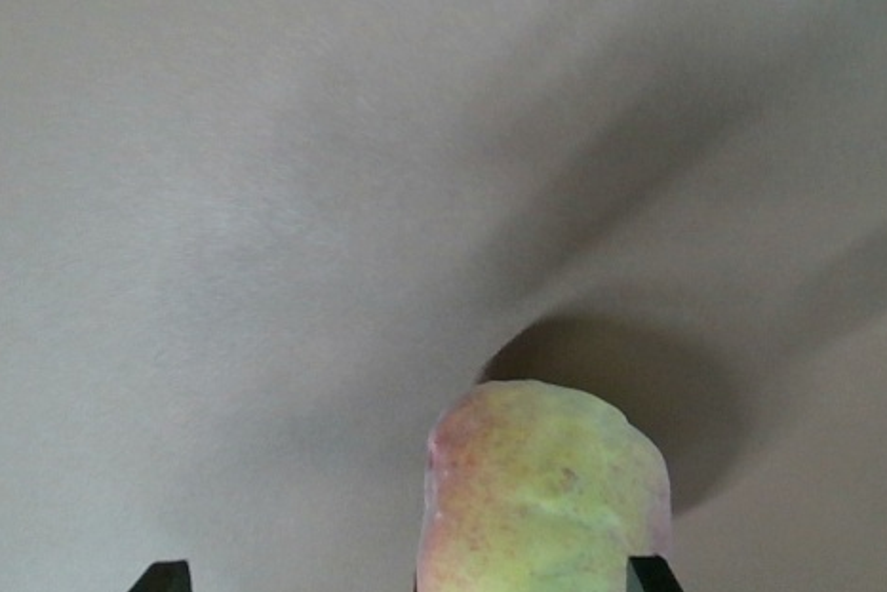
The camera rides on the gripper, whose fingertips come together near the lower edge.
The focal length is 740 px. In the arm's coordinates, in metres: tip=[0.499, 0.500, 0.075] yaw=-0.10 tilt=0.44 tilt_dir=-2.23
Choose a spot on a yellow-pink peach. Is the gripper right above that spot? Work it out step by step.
Yellow-pink peach: at (541, 554)
Going straight down, the gripper lands at: (431, 517)
Error right in the picture ≈ 0.028 m
Error up in the picture ≈ 0.001 m
Picture right, in the arm's axes = (cos(yaw), sin(yaw)) = (cos(-0.10), sin(-0.10)) = (0.995, -0.100)
Picture up, in the arm's axes = (-sin(yaw), cos(yaw)) = (0.100, 0.995)
Move = error right × picture right + error up × picture up = 0.028 × (0.995, -0.100) + 0.001 × (0.100, 0.995) = (0.028, -0.002) m
New position = tip + move = (0.499, 0.500) + (0.028, -0.002) = (0.527, 0.498) m
Distance to move = √(0.028² + (-0.002)²) = 0.028 m
Lined up (within 0.02 m)? 0.028 ≥ 0.02, so no
